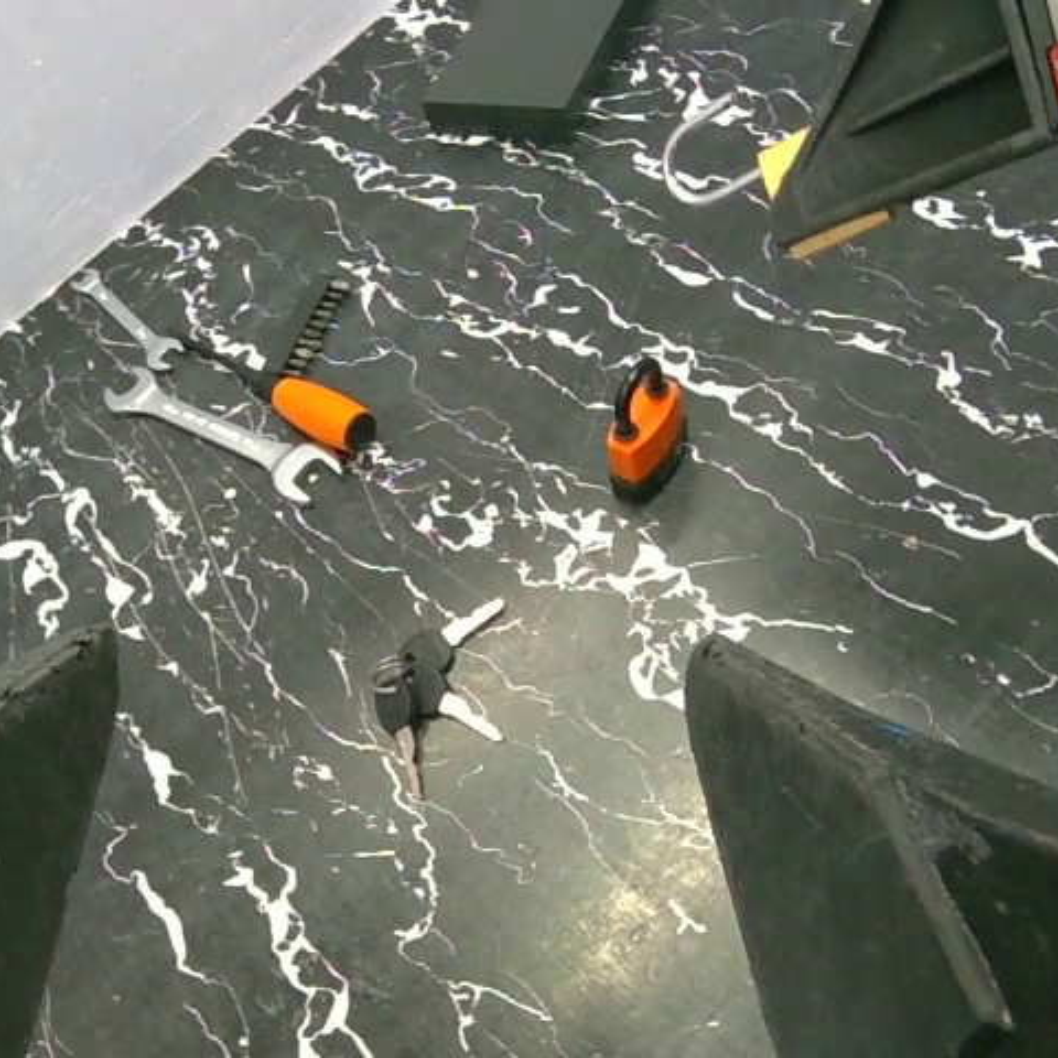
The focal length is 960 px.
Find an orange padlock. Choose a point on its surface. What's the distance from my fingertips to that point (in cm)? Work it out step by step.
Where the fingertips would meet: pixel (397, 652), depth ≈ 14.9 cm
Orange padlock: pixel (649, 430), depth ≈ 41.7 cm
Ahead = object depth - fingertip depth = 41.7 - 14.9 = 26.8 cm
Right of the fingertips ≈ 10.6 cm
Down from the fingertips ≈ -6.5 cm
Straight-line distance = √(ahead² + right² + down²) = √(26.8² + 10.6² + (-6.5)²) = 29.5 cm
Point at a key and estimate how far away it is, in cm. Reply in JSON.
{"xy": [422, 682], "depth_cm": 42.9}
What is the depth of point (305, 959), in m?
0.389
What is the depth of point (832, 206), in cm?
28.2
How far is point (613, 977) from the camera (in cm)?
35.3
